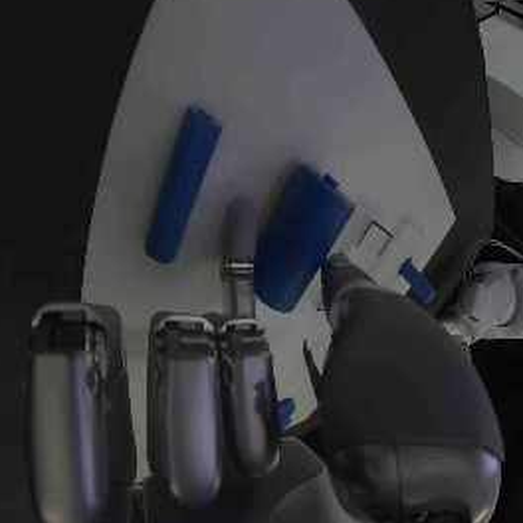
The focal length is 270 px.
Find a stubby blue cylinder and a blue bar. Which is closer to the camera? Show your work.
Stubby blue cylinder: at (300, 234), depth ≈ 12.7 cm
Blue bar: at (181, 185), depth ≈ 9.3 cm
Compare the depths: 9.3 < 12.7
Answer: blue bar
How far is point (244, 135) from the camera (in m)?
0.11
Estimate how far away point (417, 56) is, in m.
0.13
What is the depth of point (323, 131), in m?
0.13
